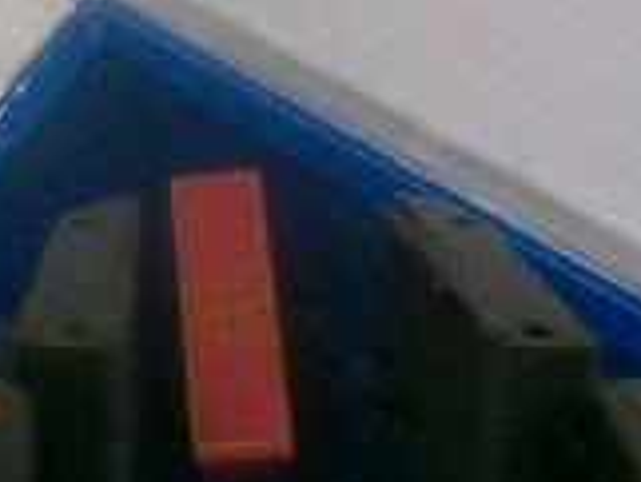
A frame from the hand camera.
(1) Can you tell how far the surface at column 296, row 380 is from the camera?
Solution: Roughly 13.5cm from the viewpoint.
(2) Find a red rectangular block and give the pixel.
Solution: column 228, row 320
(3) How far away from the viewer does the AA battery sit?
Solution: There isn't an AA battery in this view.
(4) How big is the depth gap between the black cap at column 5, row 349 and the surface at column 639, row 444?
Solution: I don't see any black cap in this image.
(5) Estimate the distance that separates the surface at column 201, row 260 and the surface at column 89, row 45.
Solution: ~6.9cm
